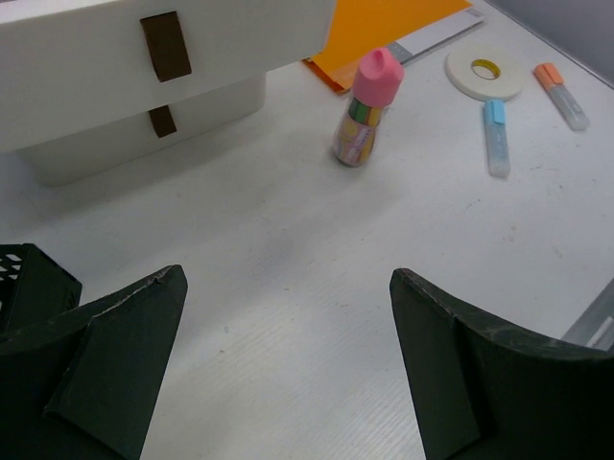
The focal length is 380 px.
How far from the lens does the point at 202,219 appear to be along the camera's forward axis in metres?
0.39

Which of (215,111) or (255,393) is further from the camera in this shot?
(215,111)

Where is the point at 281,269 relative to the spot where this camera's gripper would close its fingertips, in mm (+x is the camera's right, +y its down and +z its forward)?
(-13, 18, 220)

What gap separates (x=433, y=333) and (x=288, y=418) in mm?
248

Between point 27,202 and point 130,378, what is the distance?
35.7cm

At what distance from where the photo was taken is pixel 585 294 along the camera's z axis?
0.39 metres

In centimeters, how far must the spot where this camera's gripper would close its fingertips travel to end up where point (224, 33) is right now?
16.9

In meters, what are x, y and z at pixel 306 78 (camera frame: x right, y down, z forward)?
(0.009, -0.205, 0.493)

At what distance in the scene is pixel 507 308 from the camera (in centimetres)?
37.5

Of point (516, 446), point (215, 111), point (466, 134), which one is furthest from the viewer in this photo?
point (466, 134)

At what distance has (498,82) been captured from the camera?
0.52 meters

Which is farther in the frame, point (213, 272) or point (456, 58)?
point (456, 58)

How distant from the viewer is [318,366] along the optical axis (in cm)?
33.2

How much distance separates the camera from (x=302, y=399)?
0.32 metres

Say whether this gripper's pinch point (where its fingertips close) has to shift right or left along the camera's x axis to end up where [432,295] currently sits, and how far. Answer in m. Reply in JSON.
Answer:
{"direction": "right", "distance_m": 0.044}

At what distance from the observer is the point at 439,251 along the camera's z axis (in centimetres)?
39.7

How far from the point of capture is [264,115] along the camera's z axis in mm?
457

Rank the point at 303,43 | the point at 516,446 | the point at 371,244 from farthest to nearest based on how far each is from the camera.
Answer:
the point at 371,244
the point at 303,43
the point at 516,446

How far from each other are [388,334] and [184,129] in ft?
0.99

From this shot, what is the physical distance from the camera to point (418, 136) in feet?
1.54

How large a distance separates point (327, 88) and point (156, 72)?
305mm

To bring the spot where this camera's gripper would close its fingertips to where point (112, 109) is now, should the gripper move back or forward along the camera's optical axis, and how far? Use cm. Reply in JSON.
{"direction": "forward", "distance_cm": 8.7}

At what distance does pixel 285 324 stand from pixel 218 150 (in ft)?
0.69

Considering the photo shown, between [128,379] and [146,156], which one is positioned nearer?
[128,379]

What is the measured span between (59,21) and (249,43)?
111 mm

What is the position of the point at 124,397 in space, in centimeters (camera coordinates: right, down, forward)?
(-4.7, 4.4, 10.1)

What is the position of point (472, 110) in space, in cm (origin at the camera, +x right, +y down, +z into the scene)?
(23.1, -16.5, 50.0)
